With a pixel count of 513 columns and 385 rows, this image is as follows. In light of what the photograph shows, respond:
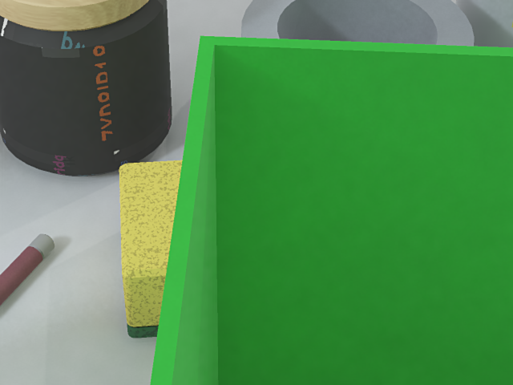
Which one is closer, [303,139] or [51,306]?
[303,139]

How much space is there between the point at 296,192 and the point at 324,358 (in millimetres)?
78

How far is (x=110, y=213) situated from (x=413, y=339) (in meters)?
0.17

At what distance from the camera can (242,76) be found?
0.30 metres

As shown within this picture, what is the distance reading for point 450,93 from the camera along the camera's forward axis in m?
0.30

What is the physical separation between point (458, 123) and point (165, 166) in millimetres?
177

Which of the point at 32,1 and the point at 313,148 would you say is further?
the point at 32,1

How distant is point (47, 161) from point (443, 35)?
0.19 m

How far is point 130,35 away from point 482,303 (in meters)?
0.19

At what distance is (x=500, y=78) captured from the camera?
295 mm

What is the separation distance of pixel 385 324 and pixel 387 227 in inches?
1.78

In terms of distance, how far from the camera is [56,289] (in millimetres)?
454

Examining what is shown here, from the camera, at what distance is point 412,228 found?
33.4cm

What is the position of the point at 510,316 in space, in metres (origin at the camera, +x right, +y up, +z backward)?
(0.084, -0.041, -0.359)

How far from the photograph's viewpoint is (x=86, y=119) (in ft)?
1.57

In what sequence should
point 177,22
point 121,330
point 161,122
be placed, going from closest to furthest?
point 121,330
point 161,122
point 177,22

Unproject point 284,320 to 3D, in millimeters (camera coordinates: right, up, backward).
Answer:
(10, -43, -365)

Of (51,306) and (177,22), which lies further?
(177,22)

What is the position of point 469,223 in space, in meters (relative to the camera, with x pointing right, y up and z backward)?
(0.065, -0.009, -0.331)

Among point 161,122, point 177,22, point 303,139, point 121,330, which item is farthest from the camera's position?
point 177,22

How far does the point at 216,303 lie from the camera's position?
13.90 inches

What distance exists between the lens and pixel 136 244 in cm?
42.1

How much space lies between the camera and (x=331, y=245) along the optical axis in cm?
34.0
